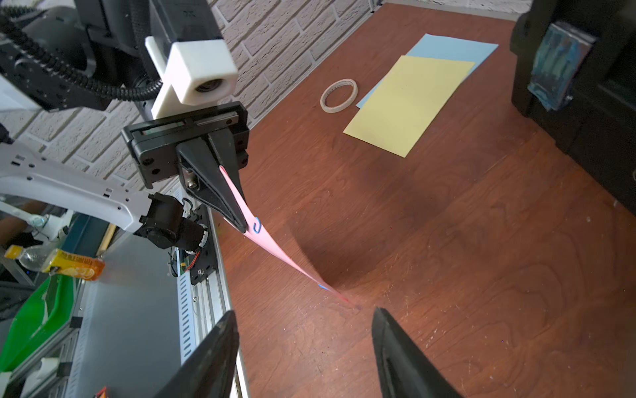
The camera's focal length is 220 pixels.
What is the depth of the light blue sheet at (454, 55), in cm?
42.5
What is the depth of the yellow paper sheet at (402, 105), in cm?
42.1
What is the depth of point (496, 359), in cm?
22.7
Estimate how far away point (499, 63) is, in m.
0.37
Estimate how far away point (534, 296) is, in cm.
23.3
